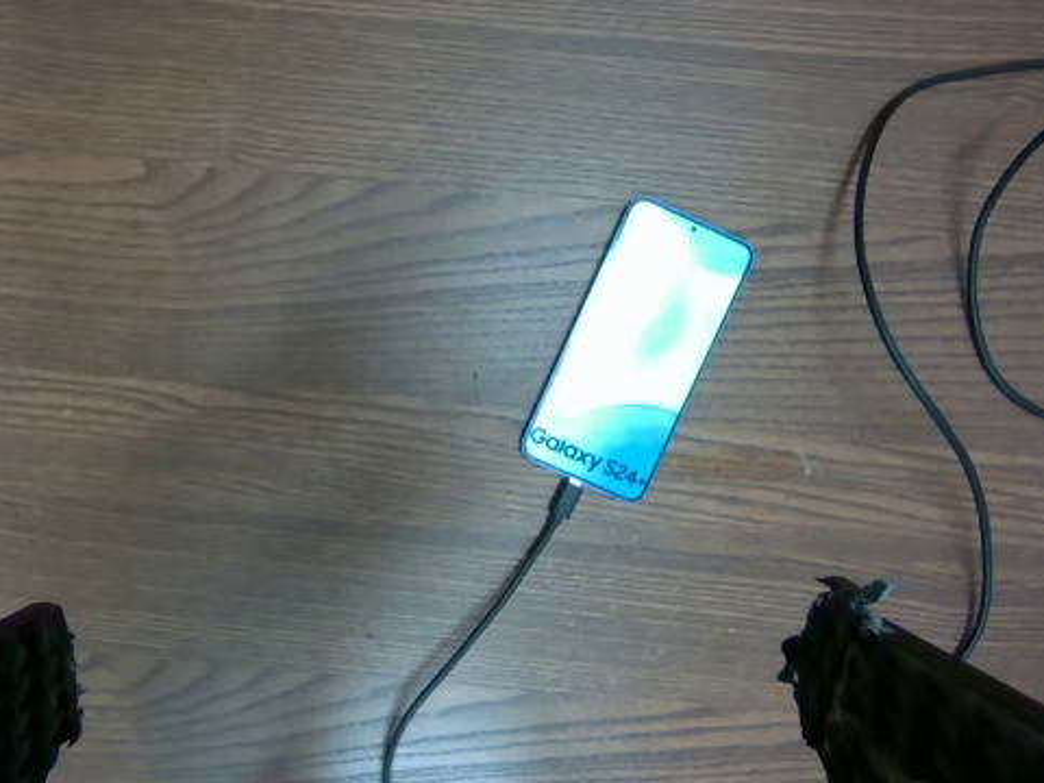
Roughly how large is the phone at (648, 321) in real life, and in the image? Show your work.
Physical span ≈ 15.7 cm
Opposite edges: (577, 479), (695, 220)
Span in the image = √((695 - 577)² + (479 - 220)²) = 285 px
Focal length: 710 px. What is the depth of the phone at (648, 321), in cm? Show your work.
Distance = focal length × physical span / span in the image = 710 × 15.7 / 285 = 39.1 cm
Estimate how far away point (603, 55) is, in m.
0.391
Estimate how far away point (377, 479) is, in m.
0.404
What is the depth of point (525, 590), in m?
0.408
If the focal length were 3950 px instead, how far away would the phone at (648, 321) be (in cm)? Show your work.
Distance = focal length × physical span / span in the image = 3950 × 15.7 / 285 = 217.6 cm
